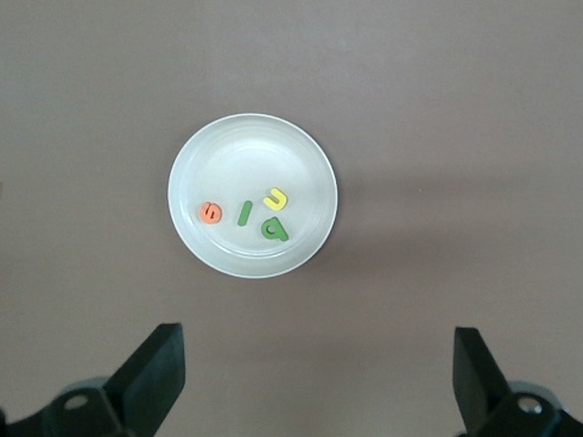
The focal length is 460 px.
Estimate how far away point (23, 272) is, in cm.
57.3
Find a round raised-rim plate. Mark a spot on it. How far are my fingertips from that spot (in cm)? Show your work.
Where the fingertips would meet: at (323, 336), depth: about 16.4 cm
Round raised-rim plate: at (244, 156), depth: about 55.4 cm
Forward = object depth - fingertip depth = 55.4 - 16.4 = 39.0 cm
Right of the fingertips: about -12.1 cm
Down from the fingertips: about -7.6 cm
Straight-line distance = sqrt(forward^2 + right^2 + down^2) = sqrt(39.0^2 + (-12.1)^2 + (-7.6)^2) = 41.5 cm
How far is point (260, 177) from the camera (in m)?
0.558
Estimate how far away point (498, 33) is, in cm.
54.5
